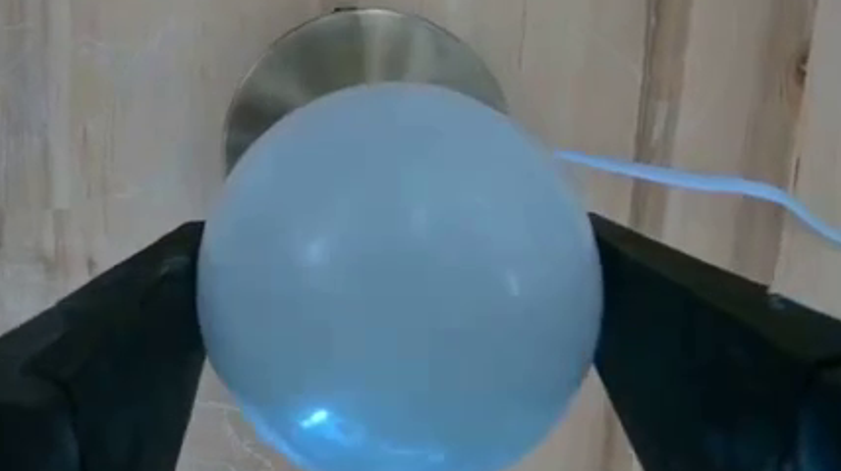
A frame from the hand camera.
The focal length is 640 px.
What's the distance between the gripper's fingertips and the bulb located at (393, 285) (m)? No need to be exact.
0.03
